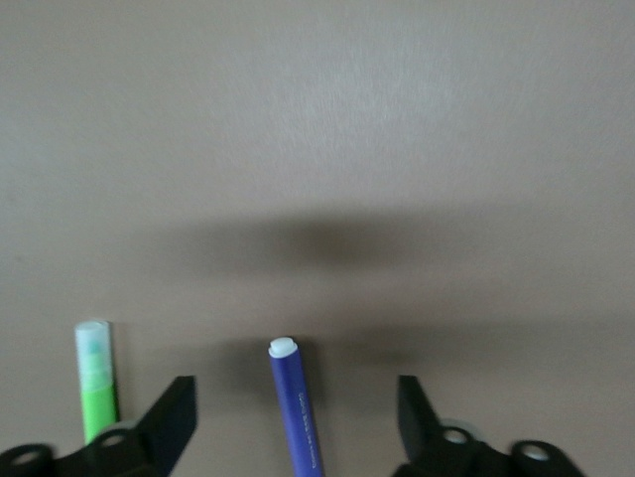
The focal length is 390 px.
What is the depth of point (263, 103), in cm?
18.5
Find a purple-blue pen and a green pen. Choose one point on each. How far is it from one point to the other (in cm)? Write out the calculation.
Purple-blue pen: pixel (297, 407), depth ~ 19.9 cm
Green pen: pixel (97, 378), depth ~ 20.8 cm
Offset in the image plane ~ 11.0 cm
Depth offset = 20.8 - 19.9 = 0.9 cm
Total distance = sqrt(offset in the image plane**2 + depth offset**2) = sqrt(11.0**2 + 0.9**2) = 11.0 cm
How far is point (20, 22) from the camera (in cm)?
18.6
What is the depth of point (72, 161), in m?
0.195
